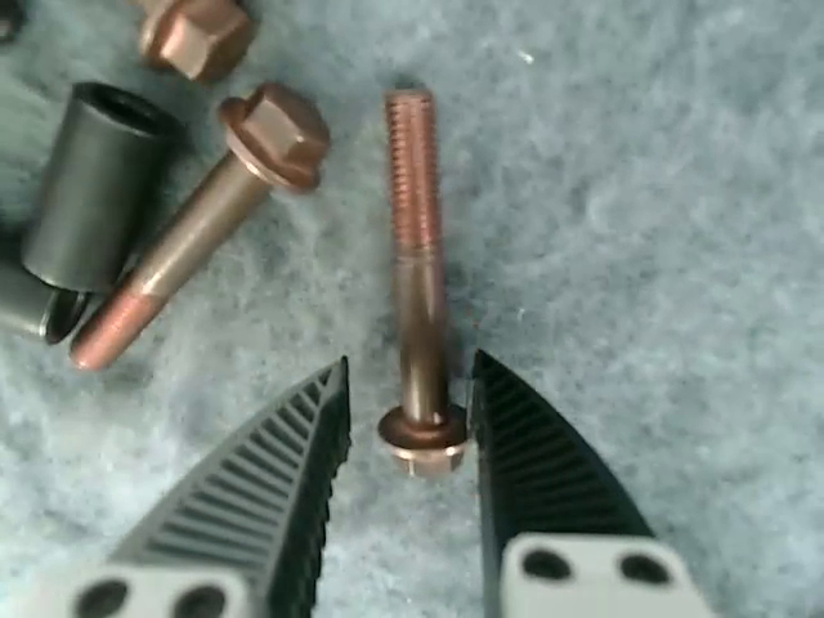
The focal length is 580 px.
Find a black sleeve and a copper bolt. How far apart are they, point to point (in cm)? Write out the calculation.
Black sleeve: pixel (94, 187), depth ≈ 11.4 cm
Copper bolt: pixel (419, 296), depth ≈ 12.4 cm
Offset in the image plane ≈ 6.7 cm
Depth offset = 12.4 - 11.4 = 1.0 cm
Straight-line distance = √(offset in the image plane² + depth offset²) = √(6.7² + 1.0²) = 6.8 cm
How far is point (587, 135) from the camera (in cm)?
11.5
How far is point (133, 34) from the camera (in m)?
0.114
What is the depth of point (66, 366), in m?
0.140
